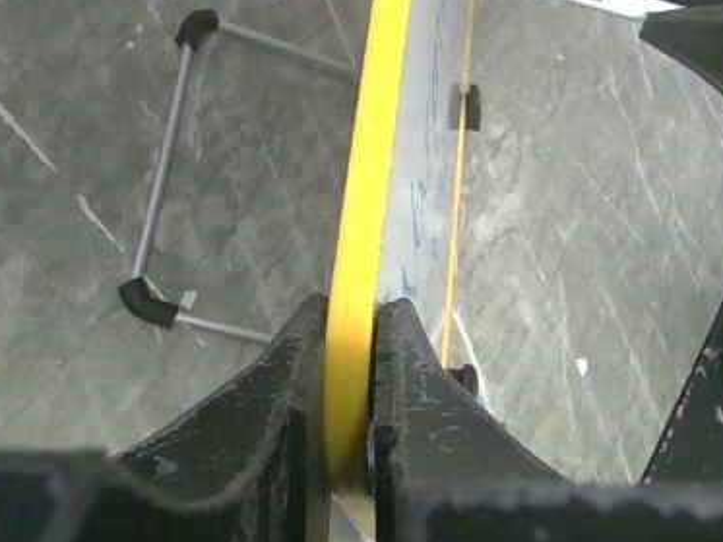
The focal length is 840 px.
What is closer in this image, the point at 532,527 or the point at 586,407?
the point at 532,527

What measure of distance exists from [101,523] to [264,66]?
0.40 metres

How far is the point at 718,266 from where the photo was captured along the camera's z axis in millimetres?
603

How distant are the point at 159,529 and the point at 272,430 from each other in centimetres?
4.3

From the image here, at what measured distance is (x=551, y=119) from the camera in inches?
21.33

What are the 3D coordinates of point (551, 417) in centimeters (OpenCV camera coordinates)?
(10.6, 8.1, 46.8)

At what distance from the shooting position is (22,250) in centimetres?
33.0

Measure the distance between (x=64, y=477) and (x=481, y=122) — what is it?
48.2cm

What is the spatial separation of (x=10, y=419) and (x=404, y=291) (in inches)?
8.24

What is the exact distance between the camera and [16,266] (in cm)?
32.7

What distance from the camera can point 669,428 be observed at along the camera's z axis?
520mm

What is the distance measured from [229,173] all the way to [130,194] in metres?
0.05

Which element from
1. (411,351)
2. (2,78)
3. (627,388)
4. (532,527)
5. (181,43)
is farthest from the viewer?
(627,388)

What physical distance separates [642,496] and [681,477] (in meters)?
0.52

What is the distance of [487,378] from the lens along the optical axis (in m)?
0.45

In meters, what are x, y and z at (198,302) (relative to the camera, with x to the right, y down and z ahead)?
(-0.070, 0.013, 0.366)

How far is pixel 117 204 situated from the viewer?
1.172 ft

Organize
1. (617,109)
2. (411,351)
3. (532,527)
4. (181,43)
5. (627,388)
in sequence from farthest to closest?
(617,109), (627,388), (181,43), (411,351), (532,527)

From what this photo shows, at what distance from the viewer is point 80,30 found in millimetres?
367

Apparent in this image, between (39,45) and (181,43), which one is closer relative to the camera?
(39,45)

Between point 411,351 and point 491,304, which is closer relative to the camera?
point 411,351

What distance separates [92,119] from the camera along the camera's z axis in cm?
36.0

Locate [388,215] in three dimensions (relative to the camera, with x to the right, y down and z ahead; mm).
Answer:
(4, -9, 130)
